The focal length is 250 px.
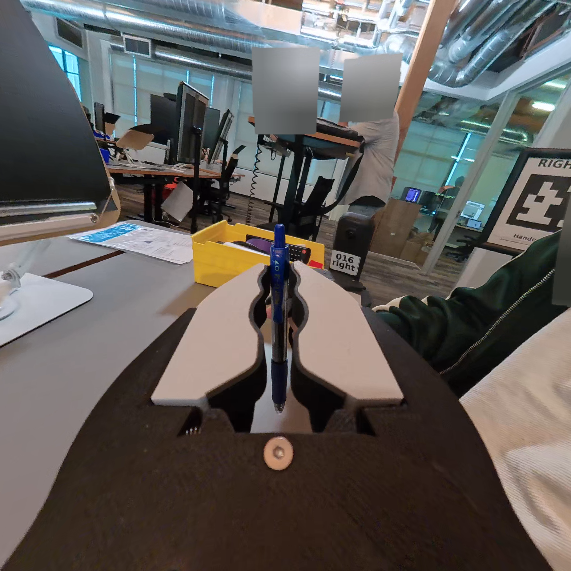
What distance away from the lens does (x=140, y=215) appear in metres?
3.386

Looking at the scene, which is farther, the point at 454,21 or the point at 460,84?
the point at 460,84

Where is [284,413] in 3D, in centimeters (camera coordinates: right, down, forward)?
(-0.1, 15.1, 29.4)

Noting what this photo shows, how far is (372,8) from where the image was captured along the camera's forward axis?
3458mm

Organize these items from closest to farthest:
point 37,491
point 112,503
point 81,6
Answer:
point 112,503 < point 37,491 < point 81,6

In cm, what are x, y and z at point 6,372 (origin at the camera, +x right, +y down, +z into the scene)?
(-29.8, 9.2, 26.2)

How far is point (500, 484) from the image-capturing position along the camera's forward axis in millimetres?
50

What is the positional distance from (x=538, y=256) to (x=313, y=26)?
5.059 meters

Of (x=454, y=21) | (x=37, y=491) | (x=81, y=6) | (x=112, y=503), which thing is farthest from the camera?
(x=81, y=6)

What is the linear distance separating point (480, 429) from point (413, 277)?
12.265 ft

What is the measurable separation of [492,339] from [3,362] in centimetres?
61.1

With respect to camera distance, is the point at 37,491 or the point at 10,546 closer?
the point at 10,546

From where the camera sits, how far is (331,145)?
1667 millimetres

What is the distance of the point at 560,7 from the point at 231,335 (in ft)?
12.787

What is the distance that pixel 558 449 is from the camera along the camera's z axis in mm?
240

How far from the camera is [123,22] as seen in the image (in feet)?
14.652

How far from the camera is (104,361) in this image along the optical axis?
302mm

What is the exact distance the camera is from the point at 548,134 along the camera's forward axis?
7.207 feet

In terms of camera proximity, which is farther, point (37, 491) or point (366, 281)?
point (366, 281)

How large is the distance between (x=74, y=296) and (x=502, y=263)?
130.34 inches

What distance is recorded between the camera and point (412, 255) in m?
4.418

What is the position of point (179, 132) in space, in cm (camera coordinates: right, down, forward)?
(-48.5, -70.1, 112.3)

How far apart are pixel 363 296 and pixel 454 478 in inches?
9.95
